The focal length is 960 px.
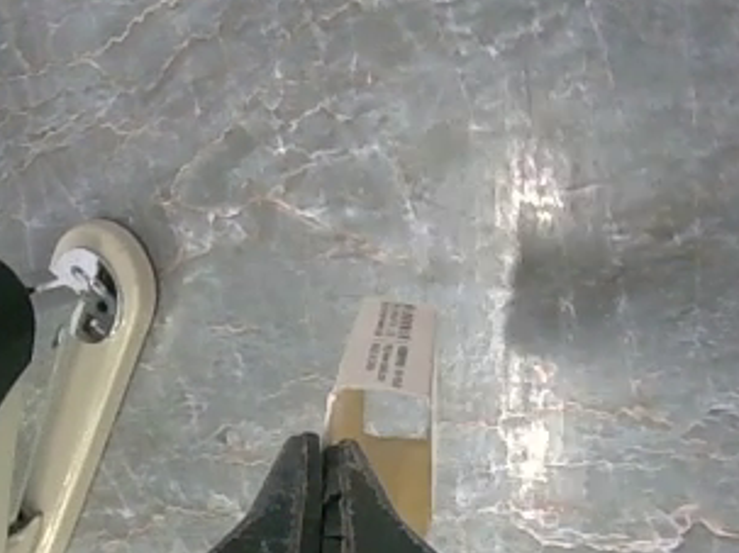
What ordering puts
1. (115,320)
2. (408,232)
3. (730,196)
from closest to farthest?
(730,196)
(408,232)
(115,320)

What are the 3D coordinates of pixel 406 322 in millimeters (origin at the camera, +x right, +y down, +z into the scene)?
(7, 9, 181)

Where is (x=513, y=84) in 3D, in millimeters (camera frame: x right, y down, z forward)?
(31, -41, 212)

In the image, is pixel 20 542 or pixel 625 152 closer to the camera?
pixel 625 152

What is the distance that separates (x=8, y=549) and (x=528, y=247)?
7.82 inches

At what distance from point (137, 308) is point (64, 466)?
6.6 cm

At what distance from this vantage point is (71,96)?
27.8cm

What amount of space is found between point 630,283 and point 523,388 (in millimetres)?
36

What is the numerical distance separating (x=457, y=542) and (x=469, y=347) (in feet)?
0.17

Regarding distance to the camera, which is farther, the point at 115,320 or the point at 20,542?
the point at 20,542

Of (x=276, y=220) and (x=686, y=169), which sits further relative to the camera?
(x=276, y=220)

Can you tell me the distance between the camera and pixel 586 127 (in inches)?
8.09

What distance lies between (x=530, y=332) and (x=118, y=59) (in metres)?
0.14

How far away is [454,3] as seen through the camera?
8.48 inches

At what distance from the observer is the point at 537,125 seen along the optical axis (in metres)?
0.21

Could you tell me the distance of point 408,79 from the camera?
224 mm

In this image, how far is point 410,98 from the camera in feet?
0.74

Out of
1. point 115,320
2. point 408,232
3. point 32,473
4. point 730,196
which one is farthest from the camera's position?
point 32,473

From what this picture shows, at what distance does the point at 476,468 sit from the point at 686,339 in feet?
0.20

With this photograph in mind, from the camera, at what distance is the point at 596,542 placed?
0.722 feet

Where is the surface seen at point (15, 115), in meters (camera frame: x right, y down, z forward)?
(-0.108, -0.049, 0.292)

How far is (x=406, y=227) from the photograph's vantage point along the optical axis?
0.757ft

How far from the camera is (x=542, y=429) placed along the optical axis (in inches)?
8.74
